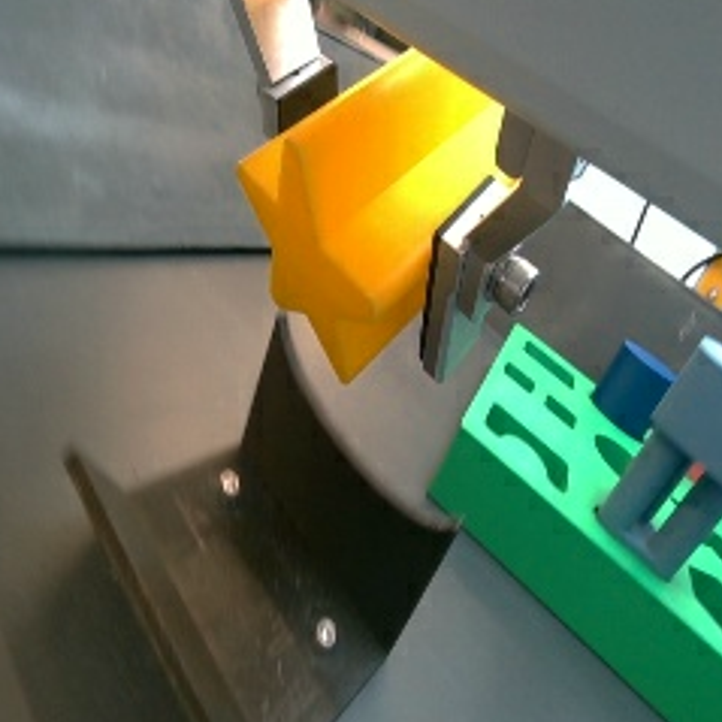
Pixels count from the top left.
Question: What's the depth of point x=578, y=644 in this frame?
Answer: 29.8 centimetres

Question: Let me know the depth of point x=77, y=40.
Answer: 34.3 centimetres

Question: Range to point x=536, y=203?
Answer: 9.4 centimetres

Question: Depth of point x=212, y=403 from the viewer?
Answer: 29.4 centimetres

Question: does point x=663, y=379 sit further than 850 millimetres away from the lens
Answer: nope

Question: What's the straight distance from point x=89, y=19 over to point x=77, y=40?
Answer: 1.9 centimetres

